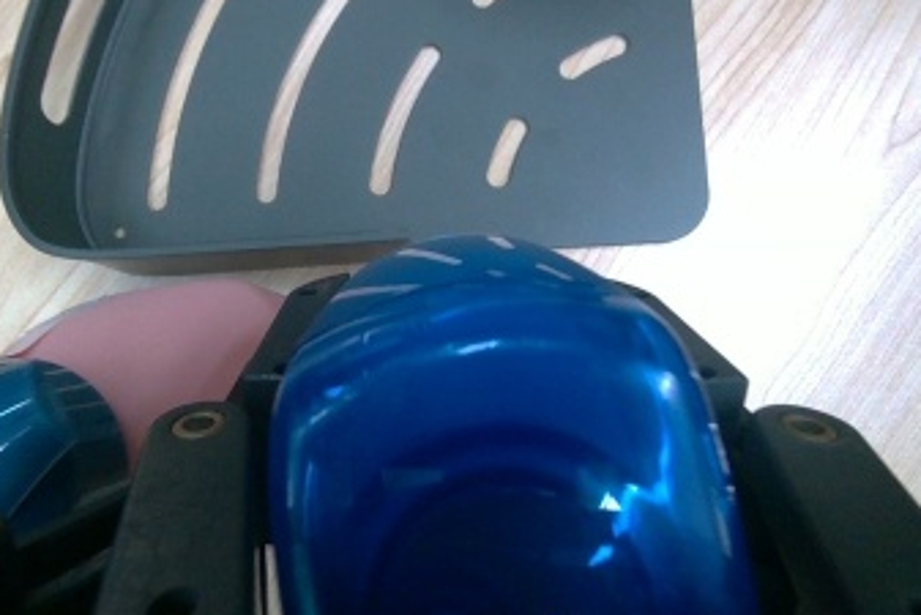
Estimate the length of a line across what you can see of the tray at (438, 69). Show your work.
True span ≈ 22.5 cm
Edges: (4, 125), (700, 125)
Span in pixels = 700 - 4 = 696 px
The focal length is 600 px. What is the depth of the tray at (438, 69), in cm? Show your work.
Distance = focal length · true span / span in pixels = 600 · 22.5 / 696 = 19.4 cm
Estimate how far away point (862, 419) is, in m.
0.194
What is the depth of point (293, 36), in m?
0.215
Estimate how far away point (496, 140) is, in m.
0.207
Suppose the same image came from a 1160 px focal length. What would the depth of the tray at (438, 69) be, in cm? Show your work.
Distance = focal length · true span / span in pixels = 1160 · 22.5 / 696 = 37.5 cm
